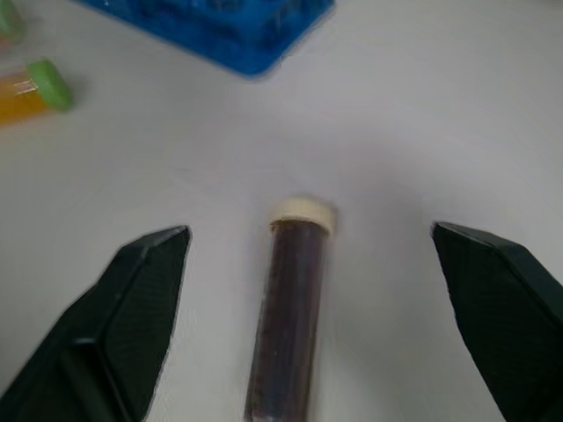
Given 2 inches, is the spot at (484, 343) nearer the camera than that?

no

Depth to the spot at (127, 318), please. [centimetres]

6.3 centimetres

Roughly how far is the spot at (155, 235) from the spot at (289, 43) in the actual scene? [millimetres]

260 millimetres

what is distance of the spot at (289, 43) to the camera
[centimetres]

29.5 centimetres

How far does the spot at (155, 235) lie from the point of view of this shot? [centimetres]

8.7 centimetres

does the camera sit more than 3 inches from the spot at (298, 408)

yes

